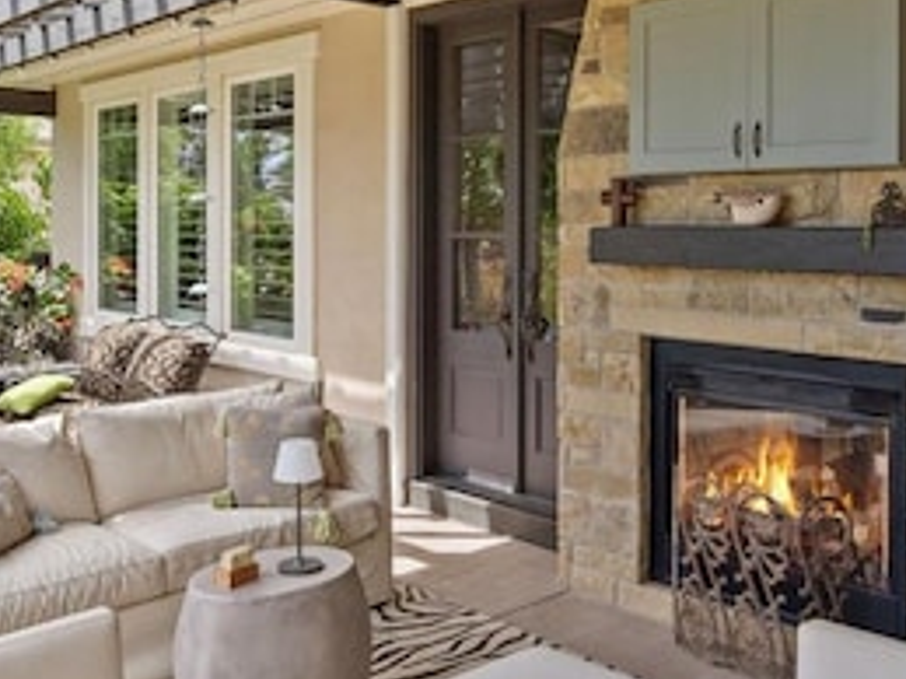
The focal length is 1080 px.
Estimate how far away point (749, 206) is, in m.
3.721
